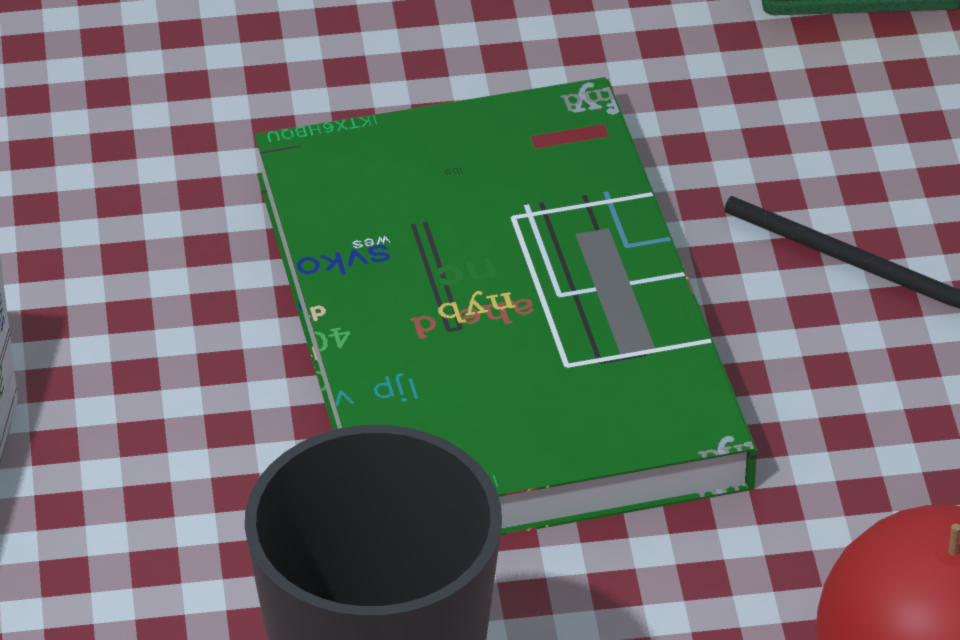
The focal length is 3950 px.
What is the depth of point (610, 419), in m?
1.17
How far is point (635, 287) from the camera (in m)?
1.21
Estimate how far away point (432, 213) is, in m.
1.24
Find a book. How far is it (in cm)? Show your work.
Position in the image: (508, 300)
Endpoints: (314, 368), (680, 259)
Span in the image = √((680 - 314)² + (368 - 259)²) = 382 px
Real span ≈ 11.8 cm
Depth = focal length · real span / span in the image = 3950 · 11.8 / 382 = 122.0 cm
